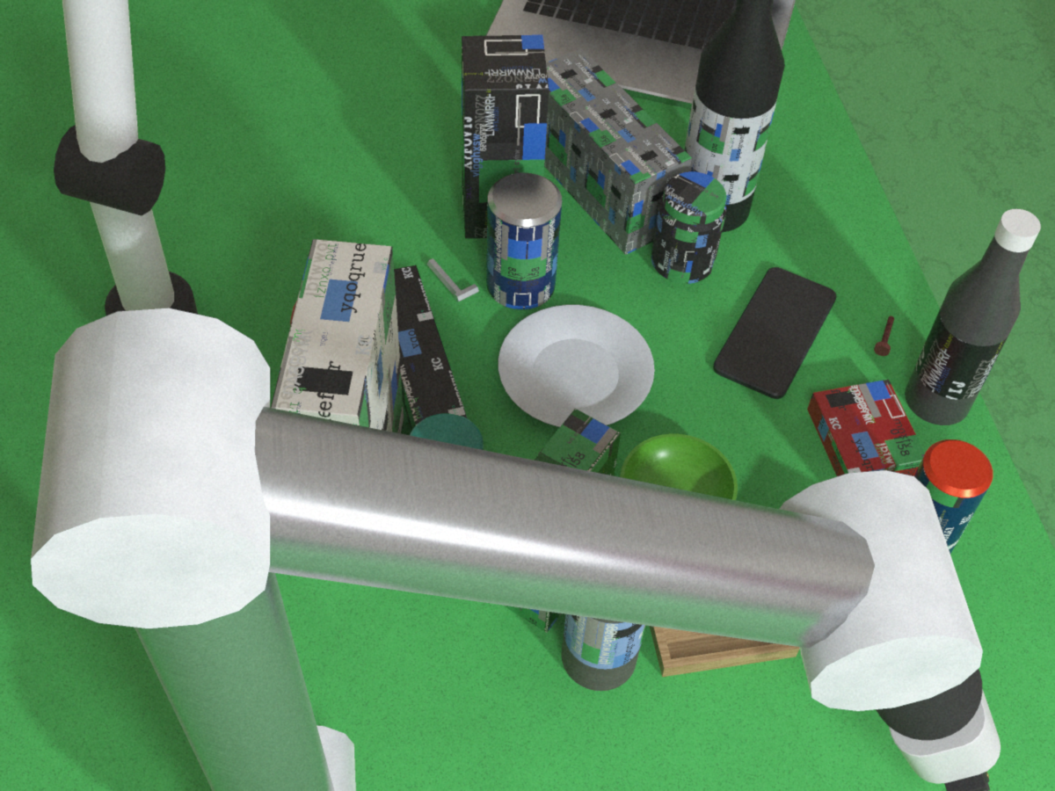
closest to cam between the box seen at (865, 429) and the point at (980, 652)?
the point at (980, 652)
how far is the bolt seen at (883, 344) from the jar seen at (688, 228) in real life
about 0.21 m
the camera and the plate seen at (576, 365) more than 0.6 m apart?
yep
